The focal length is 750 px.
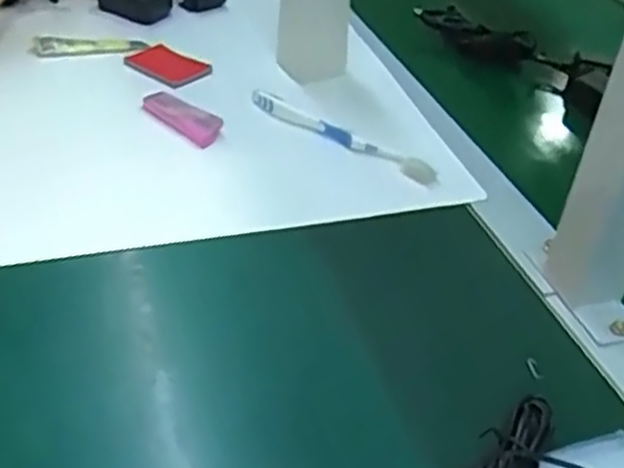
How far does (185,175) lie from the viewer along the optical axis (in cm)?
80.3

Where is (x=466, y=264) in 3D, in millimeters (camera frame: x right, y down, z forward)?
(139, 27, 666)

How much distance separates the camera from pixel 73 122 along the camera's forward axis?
752 mm

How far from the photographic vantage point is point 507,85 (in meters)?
0.83

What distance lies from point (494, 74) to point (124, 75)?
0.40 m

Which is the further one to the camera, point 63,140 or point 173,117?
point 63,140

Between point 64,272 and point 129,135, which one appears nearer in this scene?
point 64,272

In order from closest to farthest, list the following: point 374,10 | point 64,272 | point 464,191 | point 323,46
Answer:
1. point 64,272
2. point 464,191
3. point 323,46
4. point 374,10

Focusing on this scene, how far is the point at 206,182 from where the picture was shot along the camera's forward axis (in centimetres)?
80.0

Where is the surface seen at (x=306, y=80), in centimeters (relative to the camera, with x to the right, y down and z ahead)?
(-0.5, -14.7, 71.7)

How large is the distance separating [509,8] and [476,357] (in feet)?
3.19

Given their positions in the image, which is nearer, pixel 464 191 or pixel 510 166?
pixel 464 191

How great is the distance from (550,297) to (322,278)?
0.19 meters

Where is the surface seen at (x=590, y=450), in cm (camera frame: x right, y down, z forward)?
(14.9, 11.5, 39.2)

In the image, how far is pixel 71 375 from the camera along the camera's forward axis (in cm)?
55.8

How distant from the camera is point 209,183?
803 mm

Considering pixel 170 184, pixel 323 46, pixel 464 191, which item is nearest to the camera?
pixel 464 191

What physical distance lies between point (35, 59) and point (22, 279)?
296 millimetres

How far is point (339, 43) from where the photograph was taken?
70.4 centimetres

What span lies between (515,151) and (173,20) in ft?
1.35

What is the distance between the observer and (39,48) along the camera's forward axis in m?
0.71

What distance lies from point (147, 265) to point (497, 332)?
360mm

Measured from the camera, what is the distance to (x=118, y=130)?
76.4 cm
